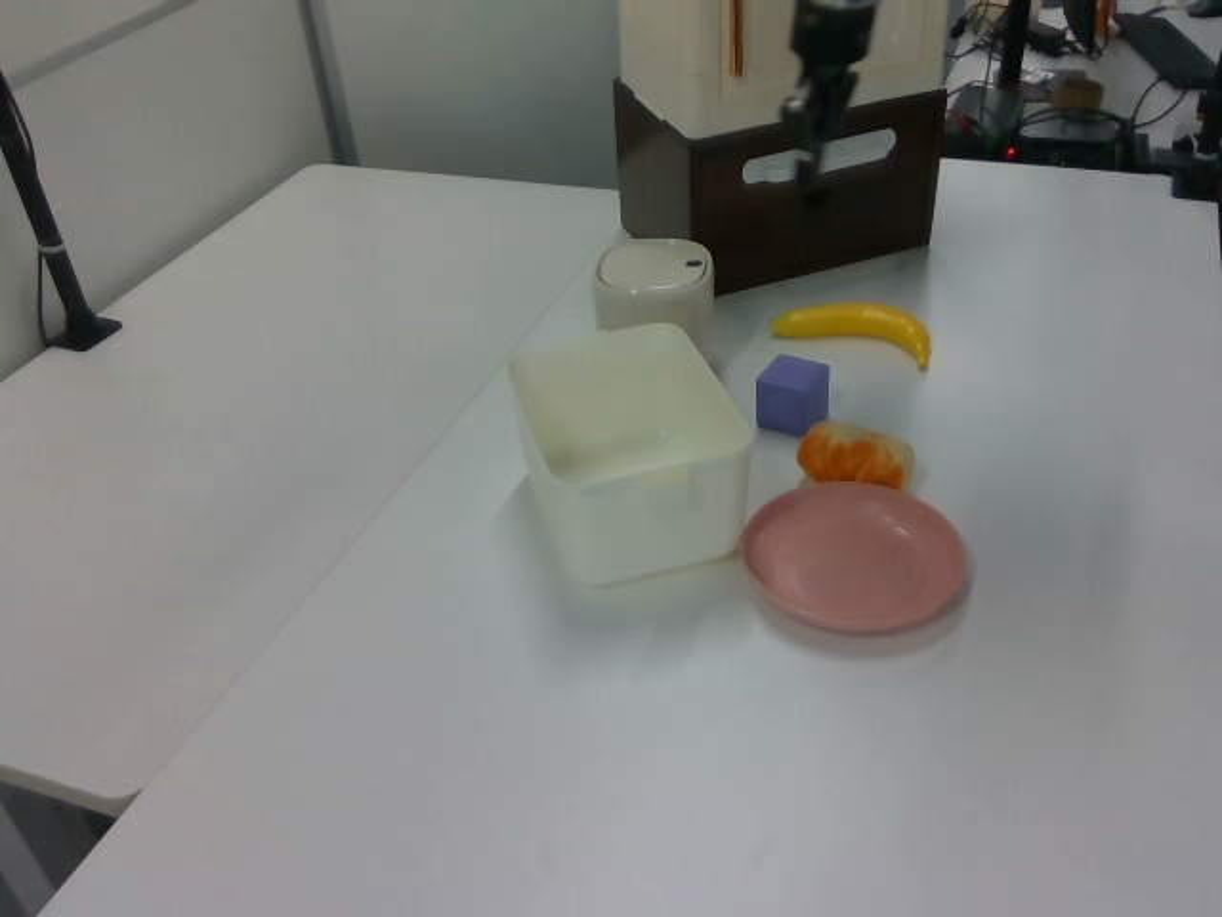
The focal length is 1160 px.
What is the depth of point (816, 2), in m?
1.04
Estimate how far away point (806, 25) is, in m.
1.05
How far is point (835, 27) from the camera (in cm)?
104.2
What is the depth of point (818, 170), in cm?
117.0
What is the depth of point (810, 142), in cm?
111.1
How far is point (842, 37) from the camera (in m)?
1.05
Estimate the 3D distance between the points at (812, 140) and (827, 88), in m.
0.05
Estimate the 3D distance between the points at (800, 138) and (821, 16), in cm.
11.3
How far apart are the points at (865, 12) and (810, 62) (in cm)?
6.3
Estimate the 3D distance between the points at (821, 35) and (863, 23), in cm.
3.8
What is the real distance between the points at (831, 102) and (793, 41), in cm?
6.8
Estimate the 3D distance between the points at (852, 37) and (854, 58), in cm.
2.1
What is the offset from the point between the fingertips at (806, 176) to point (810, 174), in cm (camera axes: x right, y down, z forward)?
0.1, 0.2, -1.5
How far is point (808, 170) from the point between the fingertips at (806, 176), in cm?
2.3
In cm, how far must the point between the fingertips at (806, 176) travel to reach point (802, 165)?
2.5
